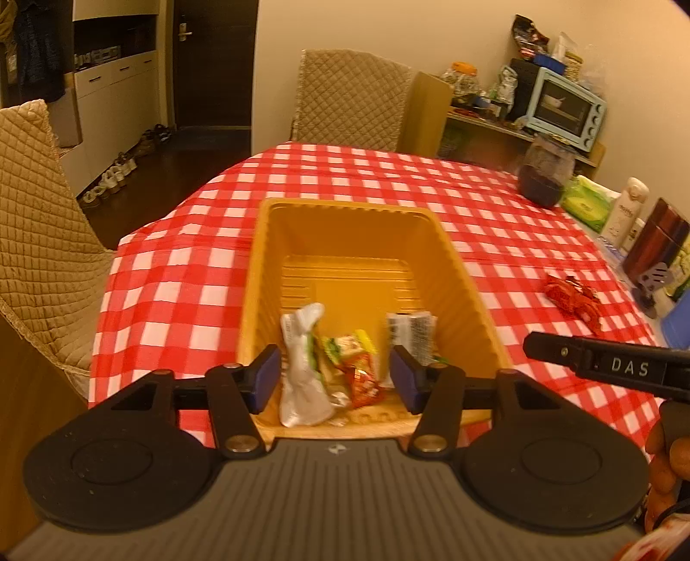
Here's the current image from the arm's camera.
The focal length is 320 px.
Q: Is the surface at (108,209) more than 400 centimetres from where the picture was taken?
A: No.
